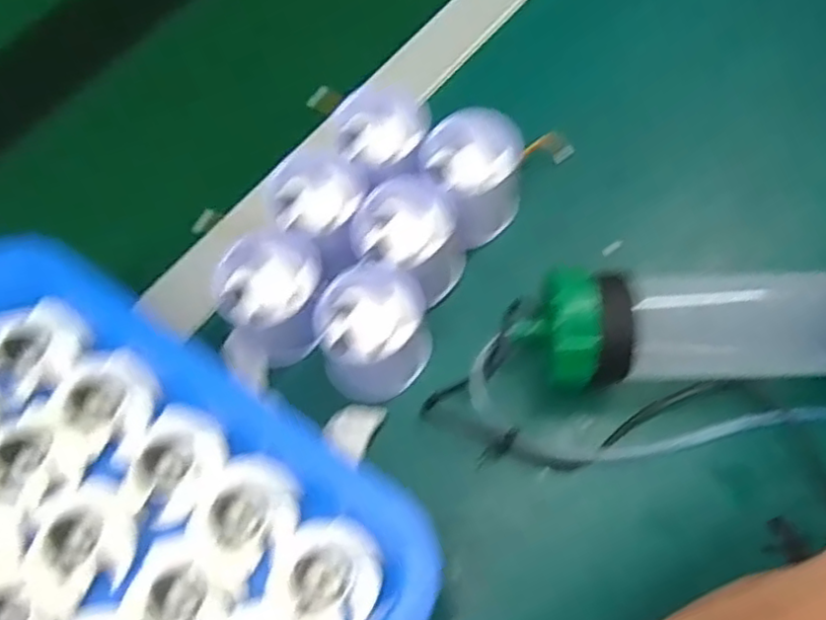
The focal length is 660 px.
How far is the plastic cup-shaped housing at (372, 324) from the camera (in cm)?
35.8
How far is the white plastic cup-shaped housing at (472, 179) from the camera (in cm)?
38.4
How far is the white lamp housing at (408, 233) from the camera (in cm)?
37.8
